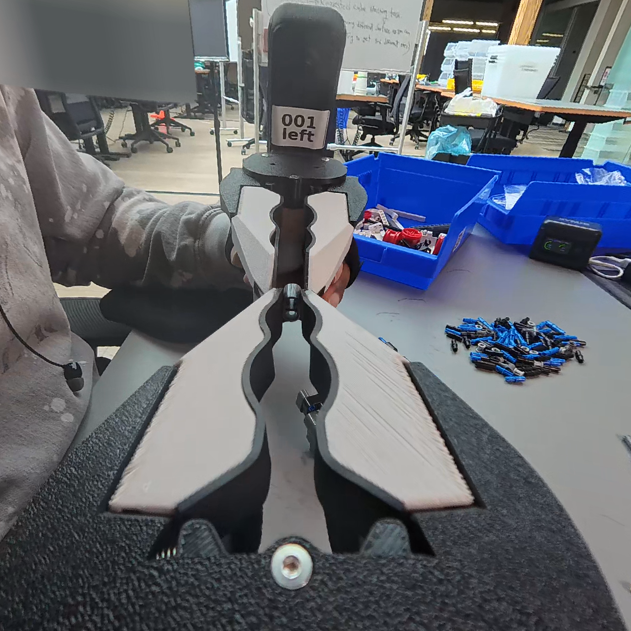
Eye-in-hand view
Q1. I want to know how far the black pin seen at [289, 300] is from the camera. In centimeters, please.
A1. around 13.9 cm

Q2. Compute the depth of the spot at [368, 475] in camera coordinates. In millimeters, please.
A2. around 68 mm

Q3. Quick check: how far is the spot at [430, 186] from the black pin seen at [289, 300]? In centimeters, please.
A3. around 62.1 cm

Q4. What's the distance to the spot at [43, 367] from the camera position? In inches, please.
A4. around 9.5 in

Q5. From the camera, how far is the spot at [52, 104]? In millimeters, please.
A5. around 2848 mm

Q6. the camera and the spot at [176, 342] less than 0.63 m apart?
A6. yep

